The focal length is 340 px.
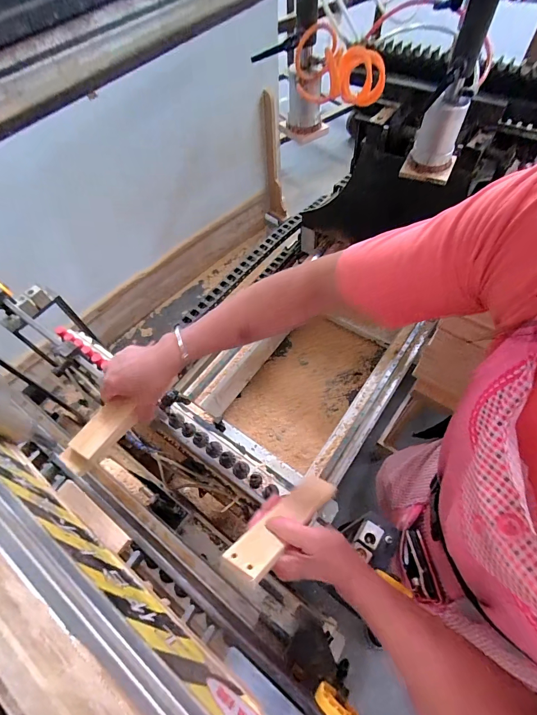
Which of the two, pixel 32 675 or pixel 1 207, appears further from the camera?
pixel 1 207

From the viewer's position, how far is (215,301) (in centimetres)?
141.1

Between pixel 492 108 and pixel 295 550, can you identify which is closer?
pixel 295 550

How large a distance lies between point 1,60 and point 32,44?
23 millimetres

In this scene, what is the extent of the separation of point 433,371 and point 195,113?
130.9cm

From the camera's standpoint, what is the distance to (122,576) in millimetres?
334

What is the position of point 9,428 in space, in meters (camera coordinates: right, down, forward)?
(-0.329, 0.091, 0.432)

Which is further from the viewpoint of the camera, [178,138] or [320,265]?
[178,138]

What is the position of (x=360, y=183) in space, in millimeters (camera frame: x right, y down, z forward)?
(369, -698, 1379)

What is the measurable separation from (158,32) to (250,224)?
1848 mm

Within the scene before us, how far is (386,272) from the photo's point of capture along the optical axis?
1.056 ft

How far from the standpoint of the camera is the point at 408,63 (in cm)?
116.2

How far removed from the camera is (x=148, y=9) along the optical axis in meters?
0.270

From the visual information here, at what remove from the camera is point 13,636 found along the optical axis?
0.641ft

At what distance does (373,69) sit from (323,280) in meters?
0.607

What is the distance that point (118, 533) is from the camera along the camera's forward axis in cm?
44.6

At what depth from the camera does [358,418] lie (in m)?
1.179

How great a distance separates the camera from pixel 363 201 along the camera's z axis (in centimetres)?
141.6

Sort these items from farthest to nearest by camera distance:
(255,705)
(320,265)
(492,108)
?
(492,108)
(320,265)
(255,705)

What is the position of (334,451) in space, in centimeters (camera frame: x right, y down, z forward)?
(22.2, 31.7, 113.2)

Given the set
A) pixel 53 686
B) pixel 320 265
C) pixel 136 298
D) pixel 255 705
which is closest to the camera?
pixel 53 686

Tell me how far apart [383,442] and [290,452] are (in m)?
0.387

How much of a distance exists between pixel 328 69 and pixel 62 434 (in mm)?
930
